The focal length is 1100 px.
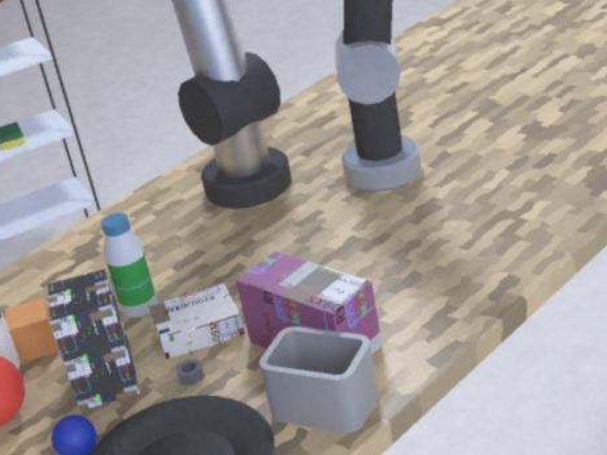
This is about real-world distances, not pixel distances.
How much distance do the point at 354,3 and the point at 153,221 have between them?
0.392 metres

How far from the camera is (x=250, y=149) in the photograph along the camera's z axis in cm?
142.5

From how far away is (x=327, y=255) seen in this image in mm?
1304

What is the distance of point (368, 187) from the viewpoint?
1417 mm

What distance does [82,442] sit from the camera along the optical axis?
103.8 cm

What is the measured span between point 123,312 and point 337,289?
0.984ft

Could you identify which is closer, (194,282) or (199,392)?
(199,392)

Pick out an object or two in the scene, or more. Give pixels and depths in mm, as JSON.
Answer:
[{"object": "block", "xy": [30, 329], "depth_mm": 1200}, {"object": "bottle", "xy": [128, 266], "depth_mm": 1224}, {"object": "box", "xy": [92, 339], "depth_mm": 1089}, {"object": "bin", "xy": [319, 391], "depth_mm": 1013}]

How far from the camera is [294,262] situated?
114.9 cm

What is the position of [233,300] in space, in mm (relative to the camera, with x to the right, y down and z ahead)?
(-80, 84, 1255)

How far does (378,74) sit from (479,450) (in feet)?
3.890

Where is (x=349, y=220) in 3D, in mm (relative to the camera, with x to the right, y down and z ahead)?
(57, -9, 1368)

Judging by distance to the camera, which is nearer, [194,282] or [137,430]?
[137,430]

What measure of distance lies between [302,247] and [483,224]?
0.718 feet

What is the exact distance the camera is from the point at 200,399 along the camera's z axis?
1086mm

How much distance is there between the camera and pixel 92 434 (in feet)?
3.438

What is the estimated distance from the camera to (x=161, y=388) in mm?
1135
